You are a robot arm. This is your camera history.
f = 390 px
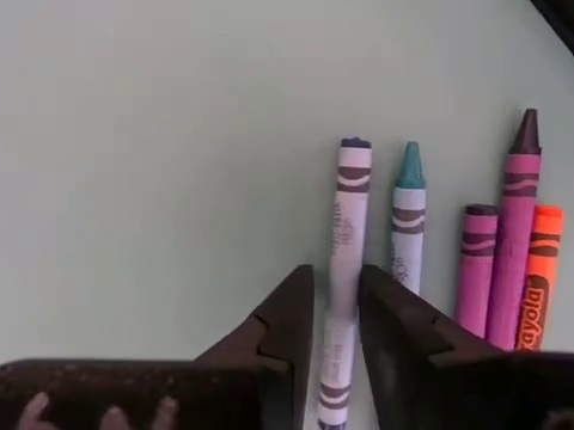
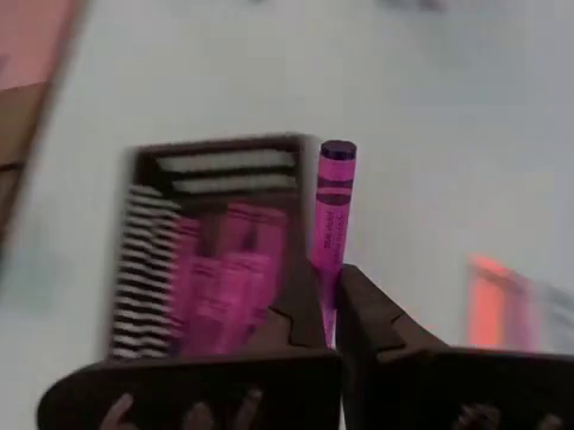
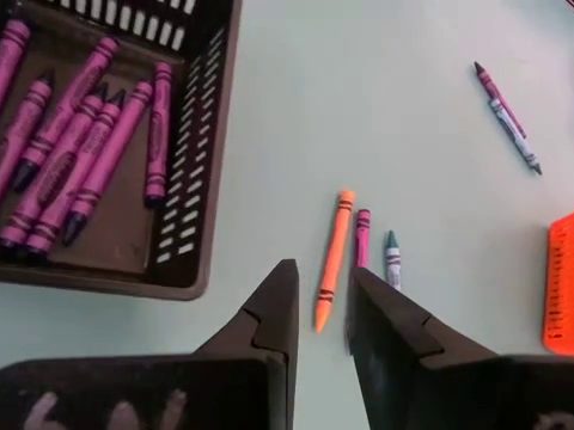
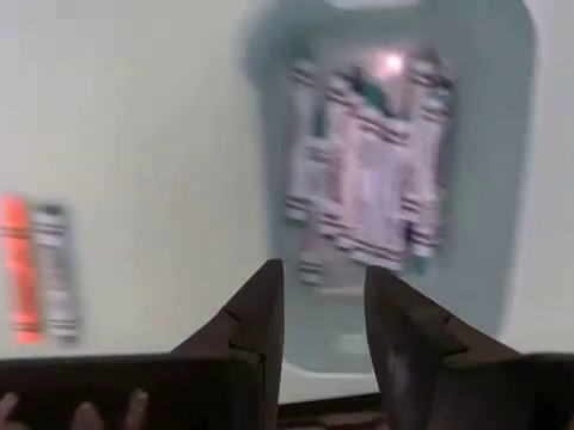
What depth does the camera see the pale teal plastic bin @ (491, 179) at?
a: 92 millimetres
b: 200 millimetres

b: 200 millimetres

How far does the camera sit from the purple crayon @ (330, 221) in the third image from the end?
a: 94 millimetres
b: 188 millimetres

a: 94 millimetres

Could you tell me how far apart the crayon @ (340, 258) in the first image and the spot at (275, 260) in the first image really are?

17 millimetres.

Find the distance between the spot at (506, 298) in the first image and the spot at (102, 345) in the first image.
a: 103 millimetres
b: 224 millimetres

a: 103 millimetres

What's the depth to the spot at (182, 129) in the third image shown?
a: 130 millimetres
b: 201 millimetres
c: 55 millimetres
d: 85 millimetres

b: 201 millimetres

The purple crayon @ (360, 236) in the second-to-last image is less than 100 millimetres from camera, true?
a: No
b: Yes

a: No

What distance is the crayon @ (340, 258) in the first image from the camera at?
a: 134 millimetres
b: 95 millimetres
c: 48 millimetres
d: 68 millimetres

b: 95 millimetres

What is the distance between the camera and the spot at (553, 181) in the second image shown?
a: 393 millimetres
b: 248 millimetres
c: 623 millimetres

b: 248 millimetres

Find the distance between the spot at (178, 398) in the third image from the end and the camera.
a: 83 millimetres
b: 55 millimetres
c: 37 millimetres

c: 37 millimetres

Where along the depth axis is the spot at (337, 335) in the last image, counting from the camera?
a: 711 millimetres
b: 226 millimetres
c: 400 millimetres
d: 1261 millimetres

b: 226 millimetres

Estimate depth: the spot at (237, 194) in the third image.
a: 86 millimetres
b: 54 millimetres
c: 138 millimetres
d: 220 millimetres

d: 220 millimetres

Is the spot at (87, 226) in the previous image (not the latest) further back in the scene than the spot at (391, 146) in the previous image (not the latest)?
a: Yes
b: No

b: No

